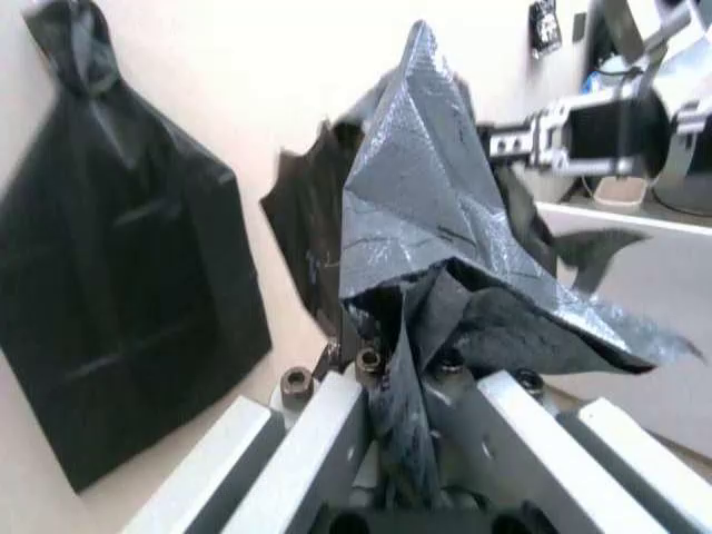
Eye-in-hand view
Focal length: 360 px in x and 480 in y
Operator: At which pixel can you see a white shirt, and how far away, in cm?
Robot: This photo doesn't show any white shirt.
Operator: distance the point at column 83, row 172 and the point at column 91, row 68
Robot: Somewhere around 8.8 cm.
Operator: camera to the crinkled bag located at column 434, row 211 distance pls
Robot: Approximately 10.8 cm.
